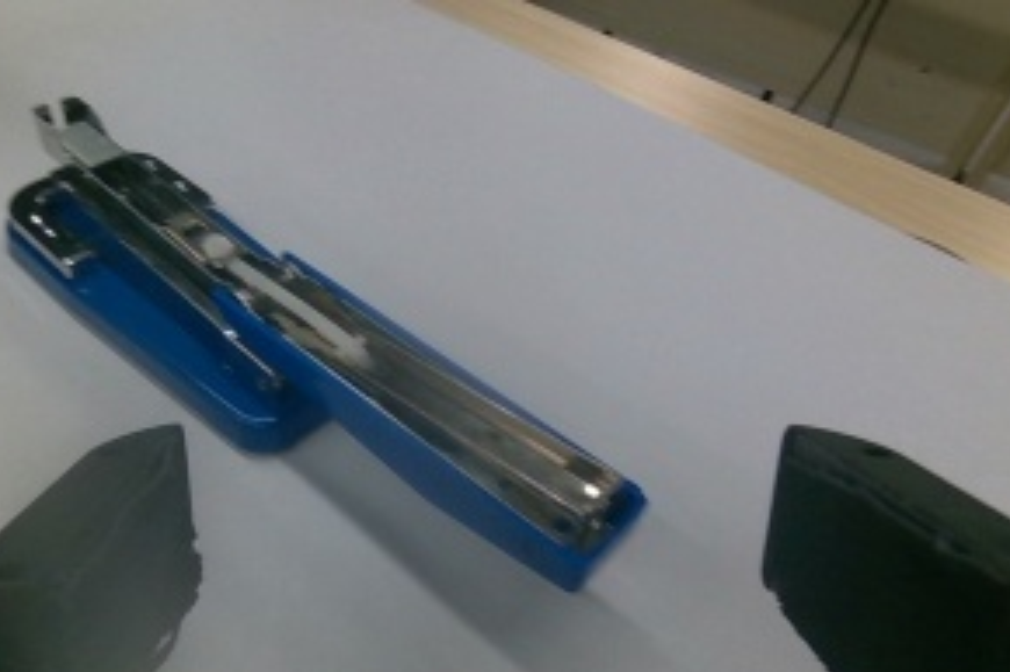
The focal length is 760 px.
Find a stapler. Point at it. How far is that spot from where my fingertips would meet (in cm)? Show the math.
Where the fingertips would meet: pixel (469, 461), depth ≈ 11.2 cm
Stapler: pixel (318, 360), depth ≈ 17.6 cm
Forward = object depth - fingertip depth = 17.6 - 11.2 = 6.4 cm
Right of the fingertips ≈ -3.0 cm
Down from the fingertips ≈ -2.0 cm
Total distance = √(forward² + right² + down²) = √(6.4² + (-3.0)² + (-2.0)²) = 7.3 cm
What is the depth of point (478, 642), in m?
0.166
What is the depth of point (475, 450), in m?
0.156
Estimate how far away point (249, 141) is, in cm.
30.0
